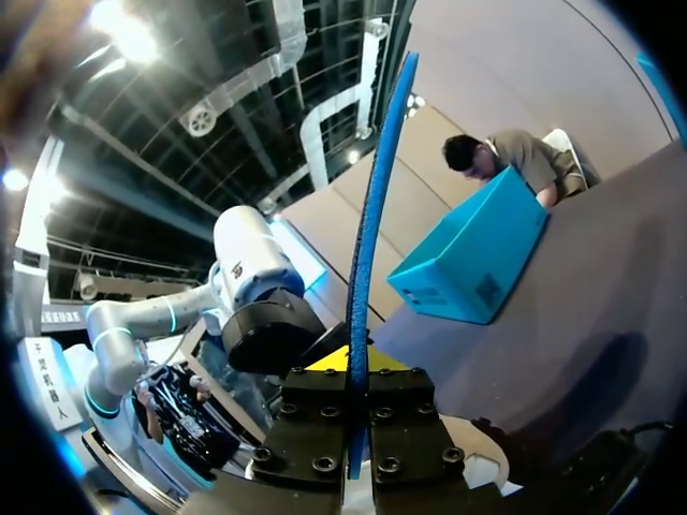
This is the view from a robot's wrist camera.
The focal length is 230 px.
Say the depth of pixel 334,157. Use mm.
5548 mm
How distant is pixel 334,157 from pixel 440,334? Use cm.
599.0 cm
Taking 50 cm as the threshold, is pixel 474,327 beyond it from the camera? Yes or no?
No
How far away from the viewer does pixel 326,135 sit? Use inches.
188.8 in
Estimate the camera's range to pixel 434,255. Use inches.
27.5 in
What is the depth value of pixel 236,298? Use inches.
8.9 in
